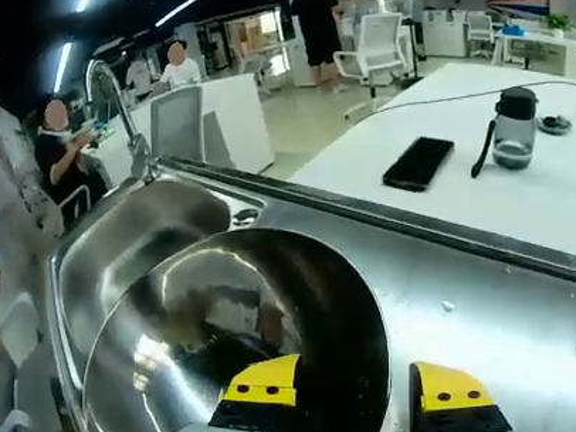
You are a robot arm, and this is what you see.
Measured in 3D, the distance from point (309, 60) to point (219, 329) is 3.836 m.
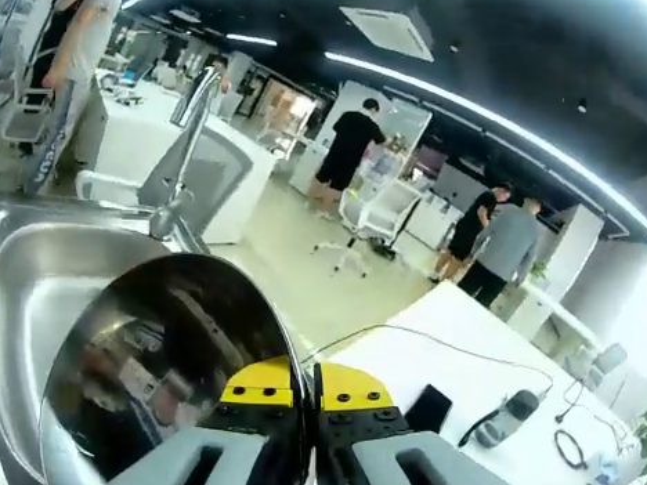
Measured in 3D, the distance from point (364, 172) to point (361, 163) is 0.129 m.
